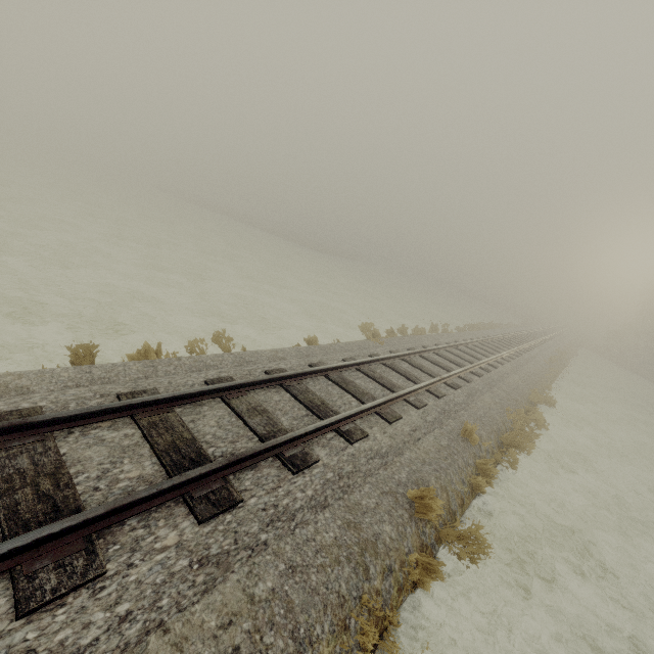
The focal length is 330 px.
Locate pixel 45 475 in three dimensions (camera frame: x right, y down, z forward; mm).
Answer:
(-2882, 1522, 3348)

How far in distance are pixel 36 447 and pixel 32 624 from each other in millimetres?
1849

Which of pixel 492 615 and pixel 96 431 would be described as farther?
pixel 492 615

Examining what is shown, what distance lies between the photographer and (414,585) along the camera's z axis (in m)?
4.42

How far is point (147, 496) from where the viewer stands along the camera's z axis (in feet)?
10.9

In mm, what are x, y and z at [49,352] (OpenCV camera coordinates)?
(-6280, 567, 7402)

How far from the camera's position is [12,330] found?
7688mm

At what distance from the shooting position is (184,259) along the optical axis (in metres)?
19.2

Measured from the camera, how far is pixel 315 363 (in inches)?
327

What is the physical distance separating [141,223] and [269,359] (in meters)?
23.4

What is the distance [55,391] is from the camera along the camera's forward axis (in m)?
4.68

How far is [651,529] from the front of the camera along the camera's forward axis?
8383 millimetres

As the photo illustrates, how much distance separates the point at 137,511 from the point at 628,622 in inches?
318

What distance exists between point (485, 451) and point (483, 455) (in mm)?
251

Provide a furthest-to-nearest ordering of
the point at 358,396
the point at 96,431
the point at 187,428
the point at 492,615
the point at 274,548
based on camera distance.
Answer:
the point at 358,396, the point at 492,615, the point at 187,428, the point at 96,431, the point at 274,548

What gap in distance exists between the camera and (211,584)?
310 centimetres

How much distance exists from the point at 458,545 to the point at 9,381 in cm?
697

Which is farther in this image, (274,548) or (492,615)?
(492,615)

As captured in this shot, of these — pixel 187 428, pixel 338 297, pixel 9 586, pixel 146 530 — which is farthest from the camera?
pixel 338 297

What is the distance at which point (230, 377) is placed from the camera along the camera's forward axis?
6309 mm
